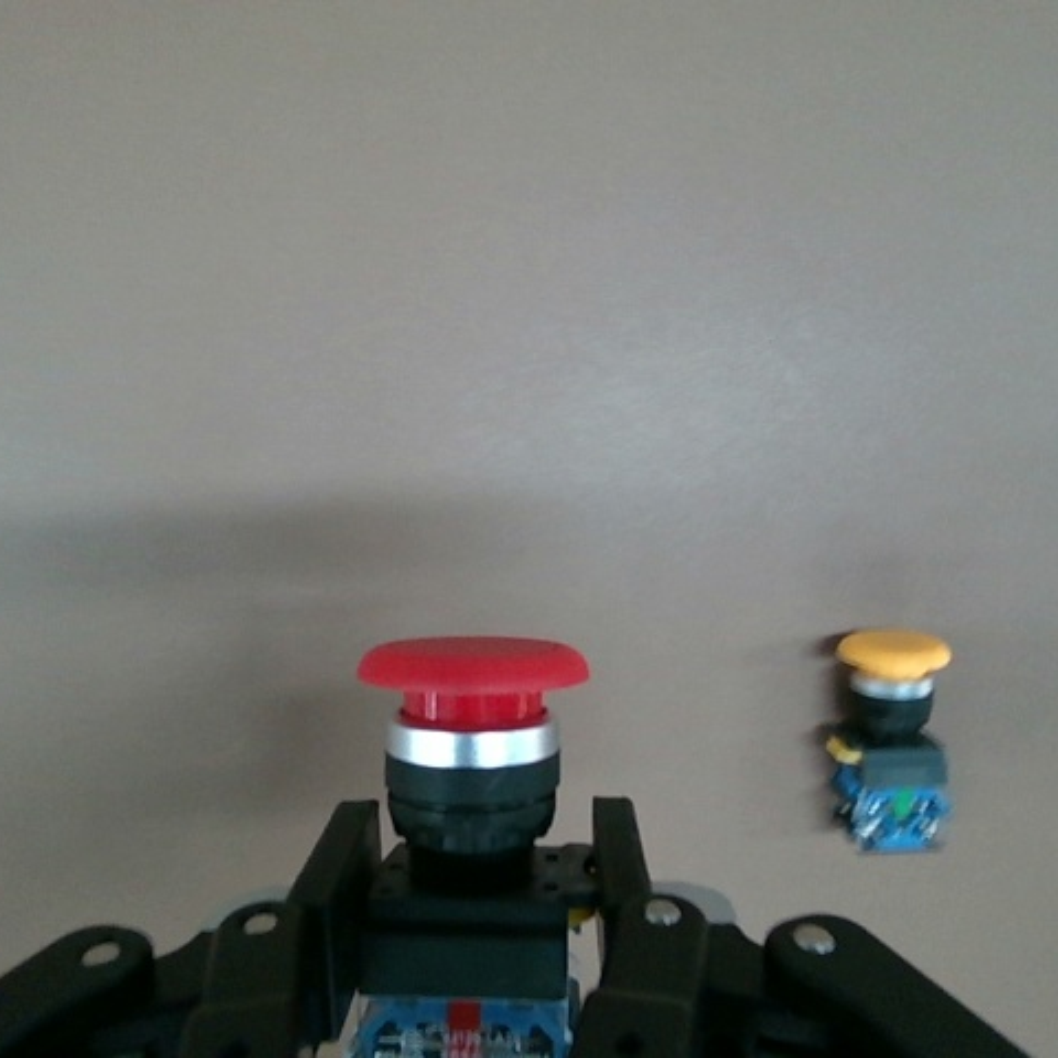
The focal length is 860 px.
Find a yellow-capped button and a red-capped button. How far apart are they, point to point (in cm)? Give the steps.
Yellow-capped button: at (898, 655), depth ≈ 30.3 cm
Red-capped button: at (461, 682), depth ≈ 13.2 cm
Offset across the image ≈ 14.1 cm
Depth offset = 30.3 − 13.2 = 17.1 cm
Total distance = √(offset across the image² + depth offset²) = √(14.1² + 17.1²) = 22.2 cm
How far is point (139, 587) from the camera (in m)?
0.315
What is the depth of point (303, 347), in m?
0.311
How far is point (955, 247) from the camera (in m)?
0.319
